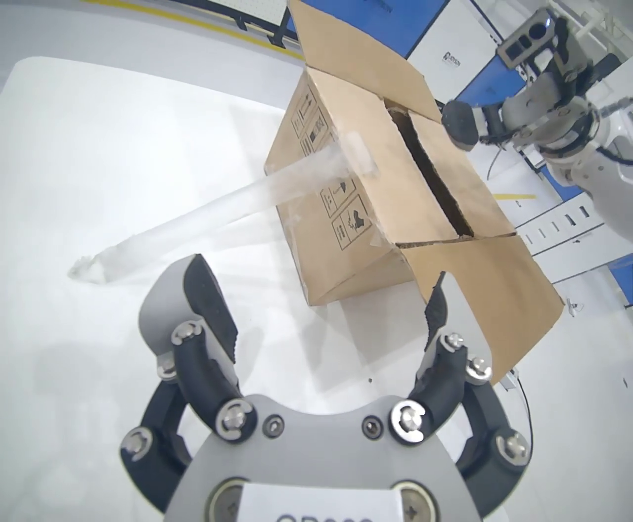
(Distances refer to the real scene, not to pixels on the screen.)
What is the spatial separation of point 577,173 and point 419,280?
30.5cm

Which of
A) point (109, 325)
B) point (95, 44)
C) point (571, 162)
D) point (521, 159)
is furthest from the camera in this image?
point (521, 159)

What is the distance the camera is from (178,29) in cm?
140.4

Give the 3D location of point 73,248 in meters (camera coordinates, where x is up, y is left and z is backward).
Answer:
(0.012, 0.239, -0.213)

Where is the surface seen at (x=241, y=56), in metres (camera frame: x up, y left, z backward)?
(1.455, 0.580, -1.605)

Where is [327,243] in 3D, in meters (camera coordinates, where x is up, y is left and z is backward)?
(0.019, -0.006, -0.255)

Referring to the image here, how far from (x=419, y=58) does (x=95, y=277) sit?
11.305 feet

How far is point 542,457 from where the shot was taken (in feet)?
4.367

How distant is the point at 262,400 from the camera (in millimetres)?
64

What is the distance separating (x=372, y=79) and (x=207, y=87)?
4.732ft

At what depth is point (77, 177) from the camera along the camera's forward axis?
0.240 m

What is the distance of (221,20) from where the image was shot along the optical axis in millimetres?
1667

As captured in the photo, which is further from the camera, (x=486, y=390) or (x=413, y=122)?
(x=413, y=122)

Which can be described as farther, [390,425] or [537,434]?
[537,434]

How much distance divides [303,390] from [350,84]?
371 mm

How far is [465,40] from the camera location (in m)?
2.405

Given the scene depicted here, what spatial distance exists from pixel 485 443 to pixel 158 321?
0.360 ft

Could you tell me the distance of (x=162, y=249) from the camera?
234 mm

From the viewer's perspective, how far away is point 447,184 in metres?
0.323

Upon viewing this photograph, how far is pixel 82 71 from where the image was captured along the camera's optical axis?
0.295 metres

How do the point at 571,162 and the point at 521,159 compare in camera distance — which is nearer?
the point at 571,162

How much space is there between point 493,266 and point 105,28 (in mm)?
2062

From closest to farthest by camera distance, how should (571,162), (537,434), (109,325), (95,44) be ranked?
(109,325), (571,162), (95,44), (537,434)
